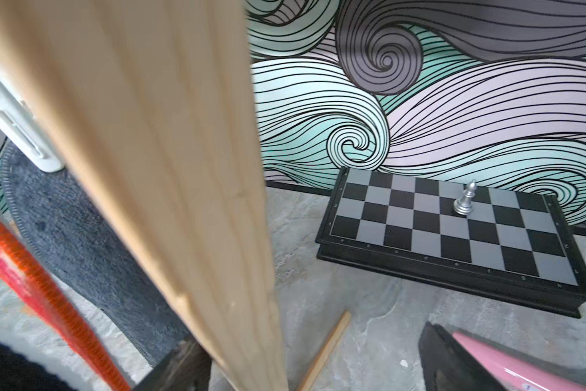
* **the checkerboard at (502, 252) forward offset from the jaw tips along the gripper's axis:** 251 mm
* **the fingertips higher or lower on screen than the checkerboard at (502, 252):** lower
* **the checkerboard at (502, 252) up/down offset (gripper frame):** 133 mm down
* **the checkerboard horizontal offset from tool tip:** 265 mm to the right
